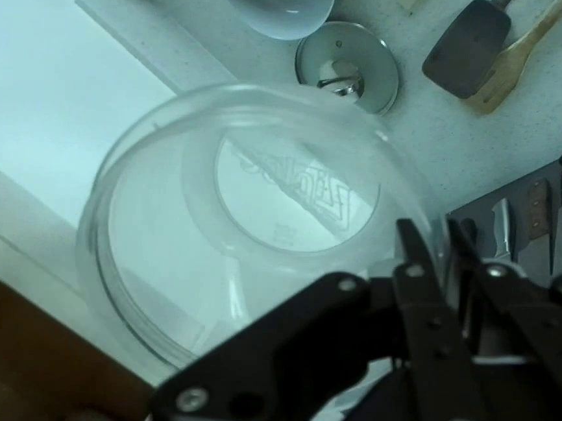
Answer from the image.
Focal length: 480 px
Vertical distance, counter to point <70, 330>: 54.6 centimeters
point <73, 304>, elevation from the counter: 53.4 centimeters
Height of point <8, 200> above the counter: 50.6 centimeters
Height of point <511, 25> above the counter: 0.0 centimeters
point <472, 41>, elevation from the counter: 3.4 centimeters
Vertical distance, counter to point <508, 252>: 17.7 centimeters
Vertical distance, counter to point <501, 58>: 1.7 centimeters
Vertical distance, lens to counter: 63.5 centimeters
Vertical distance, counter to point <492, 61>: 3.3 centimeters
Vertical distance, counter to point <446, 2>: 0.0 centimeters
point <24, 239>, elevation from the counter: 51.9 centimeters
